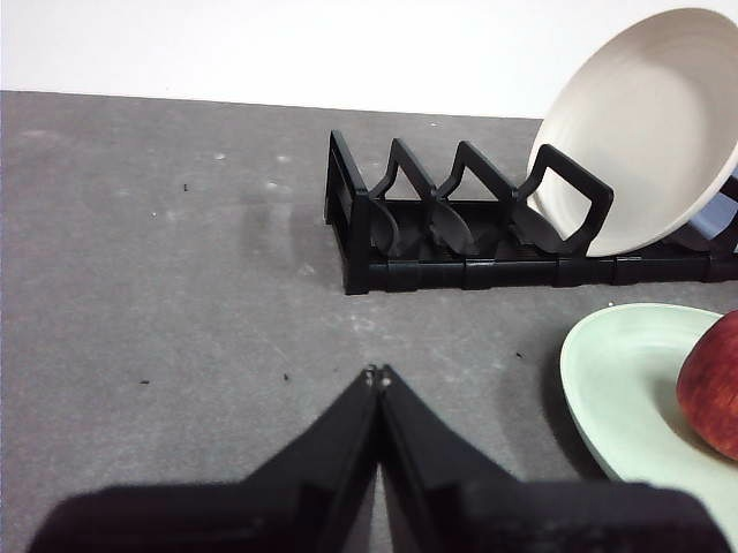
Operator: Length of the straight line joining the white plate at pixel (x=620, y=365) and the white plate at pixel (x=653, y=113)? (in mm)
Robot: 218 mm
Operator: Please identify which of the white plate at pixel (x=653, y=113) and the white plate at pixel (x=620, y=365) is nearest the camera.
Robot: the white plate at pixel (x=620, y=365)
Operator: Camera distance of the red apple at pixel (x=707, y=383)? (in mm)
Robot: 265 mm
